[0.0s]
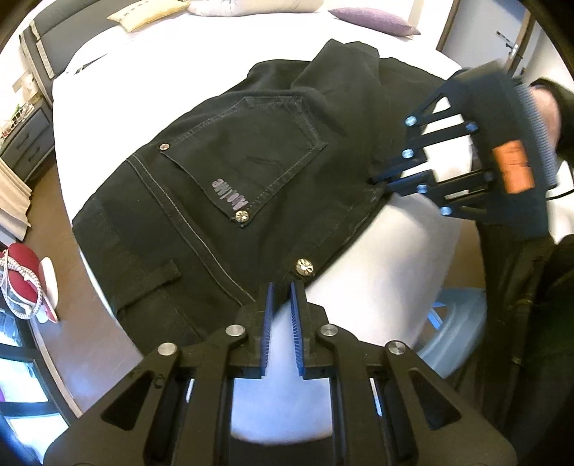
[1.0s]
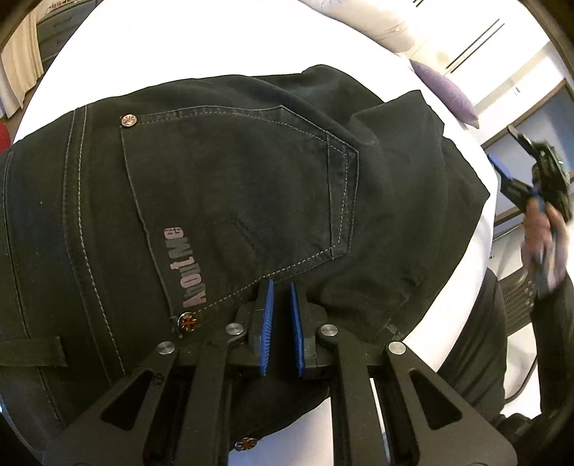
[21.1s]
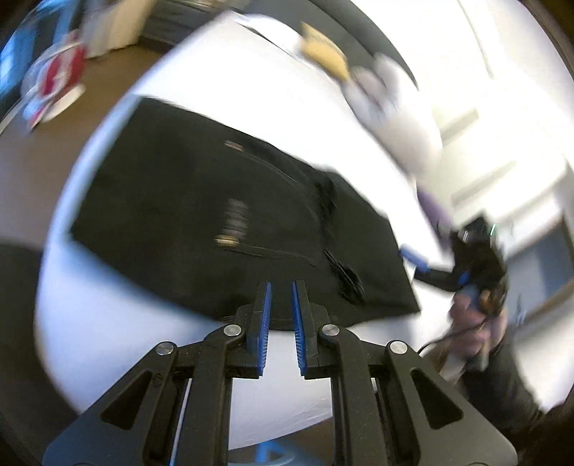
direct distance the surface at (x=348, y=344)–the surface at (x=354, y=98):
173.3 centimetres.
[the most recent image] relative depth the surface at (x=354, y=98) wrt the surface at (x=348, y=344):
127.6 centimetres.
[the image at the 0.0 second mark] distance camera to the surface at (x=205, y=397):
4.7 centimetres.
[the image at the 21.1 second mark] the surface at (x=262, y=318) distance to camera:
8.9 centimetres.
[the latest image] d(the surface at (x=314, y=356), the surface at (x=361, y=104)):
166.3 centimetres.
